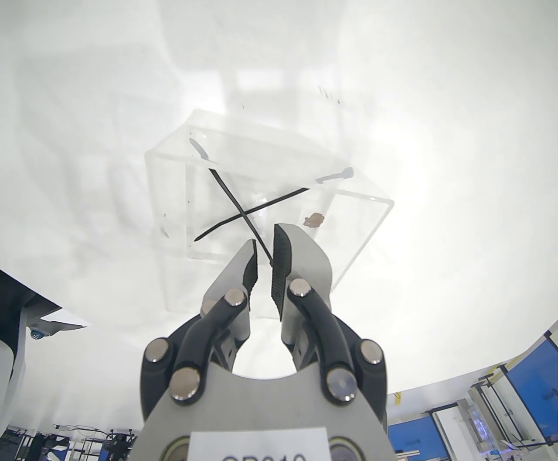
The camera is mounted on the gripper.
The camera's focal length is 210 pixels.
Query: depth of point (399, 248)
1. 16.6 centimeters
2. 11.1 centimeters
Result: 1
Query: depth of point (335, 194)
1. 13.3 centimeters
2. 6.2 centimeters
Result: 1
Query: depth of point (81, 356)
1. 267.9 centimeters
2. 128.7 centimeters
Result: 2
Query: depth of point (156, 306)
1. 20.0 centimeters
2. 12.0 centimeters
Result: 1
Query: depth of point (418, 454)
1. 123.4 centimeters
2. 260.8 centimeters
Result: 2
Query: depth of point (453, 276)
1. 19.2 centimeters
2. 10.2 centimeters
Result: 1
